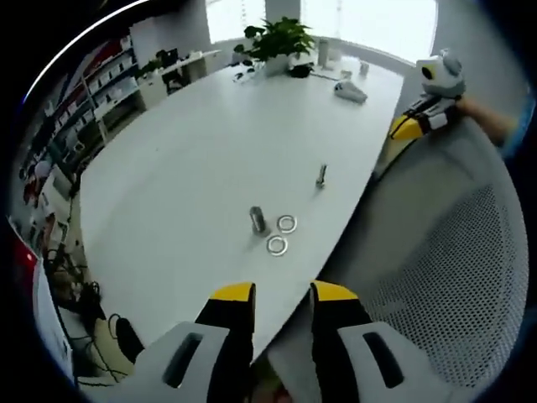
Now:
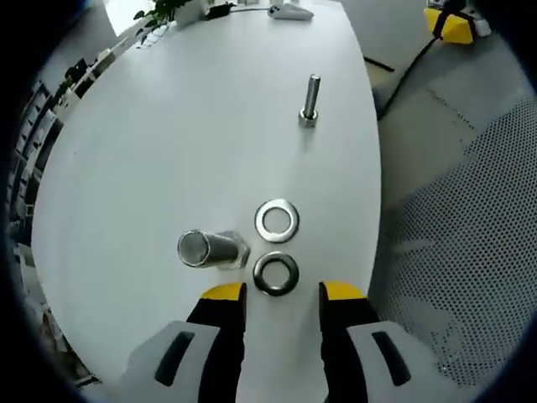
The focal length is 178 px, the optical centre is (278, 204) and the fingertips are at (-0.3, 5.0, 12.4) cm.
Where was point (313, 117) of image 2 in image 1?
[322, 183]
